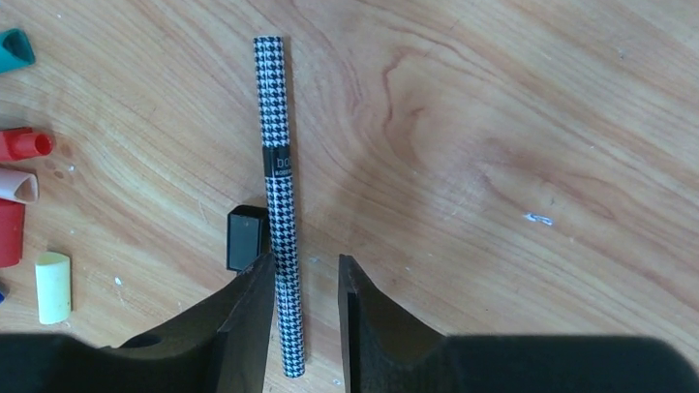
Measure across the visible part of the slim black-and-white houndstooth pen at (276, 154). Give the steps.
Real span ~ 12.9 cm
Opposite edges: (267, 35), (294, 376)
Apparent span = sqrt((294 - 267)**2 + (376 - 35)**2) = 342 px
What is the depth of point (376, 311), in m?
0.091
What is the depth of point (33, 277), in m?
0.189
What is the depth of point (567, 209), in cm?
13.8
